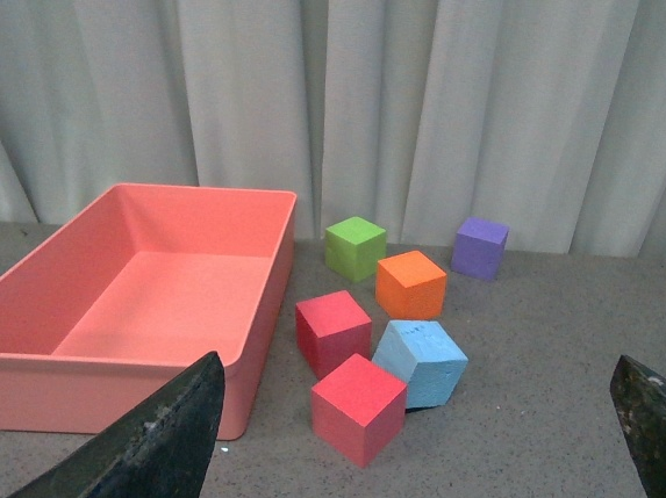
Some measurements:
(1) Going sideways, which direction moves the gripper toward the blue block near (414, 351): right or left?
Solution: Right.
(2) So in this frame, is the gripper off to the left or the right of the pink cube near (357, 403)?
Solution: Right.
